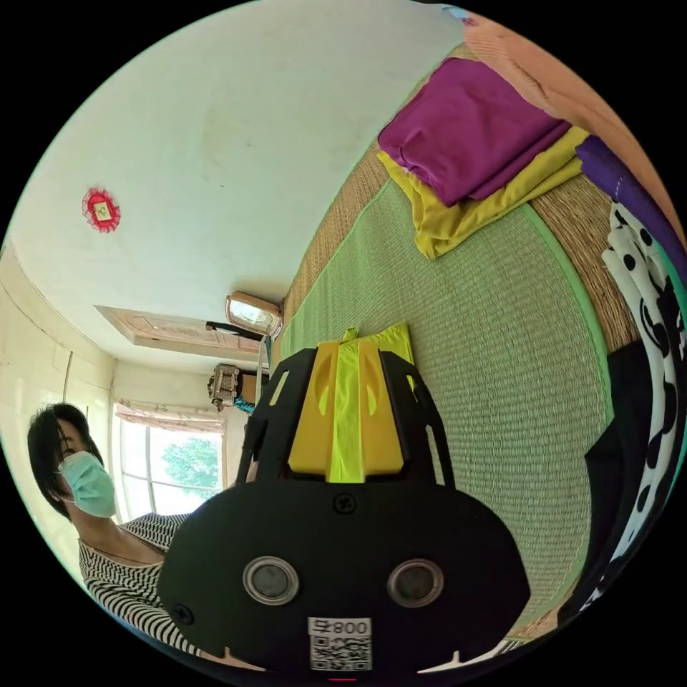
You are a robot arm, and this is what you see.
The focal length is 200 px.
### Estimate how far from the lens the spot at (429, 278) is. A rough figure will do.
0.30 m

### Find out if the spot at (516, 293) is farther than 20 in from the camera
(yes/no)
no

